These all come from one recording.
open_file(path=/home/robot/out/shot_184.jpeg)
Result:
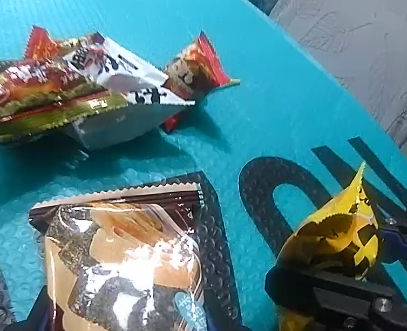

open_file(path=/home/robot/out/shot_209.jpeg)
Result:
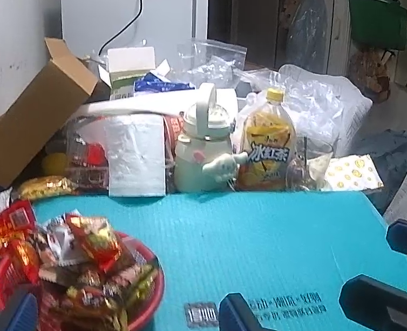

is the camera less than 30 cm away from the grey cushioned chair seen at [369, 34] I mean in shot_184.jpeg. no
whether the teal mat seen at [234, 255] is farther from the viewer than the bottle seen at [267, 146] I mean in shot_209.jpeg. no
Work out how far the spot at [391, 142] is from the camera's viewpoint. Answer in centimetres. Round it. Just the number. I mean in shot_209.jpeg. 180
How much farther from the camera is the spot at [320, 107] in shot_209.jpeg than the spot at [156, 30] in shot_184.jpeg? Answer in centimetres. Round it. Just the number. 54
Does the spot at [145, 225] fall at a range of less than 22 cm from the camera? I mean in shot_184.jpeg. yes
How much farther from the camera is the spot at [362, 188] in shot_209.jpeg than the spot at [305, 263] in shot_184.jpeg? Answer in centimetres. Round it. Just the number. 53
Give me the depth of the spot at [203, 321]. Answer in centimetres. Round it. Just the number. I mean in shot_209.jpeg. 34
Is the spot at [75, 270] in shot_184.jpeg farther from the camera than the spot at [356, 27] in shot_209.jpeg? no
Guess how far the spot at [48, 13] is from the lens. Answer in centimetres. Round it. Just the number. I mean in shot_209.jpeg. 110
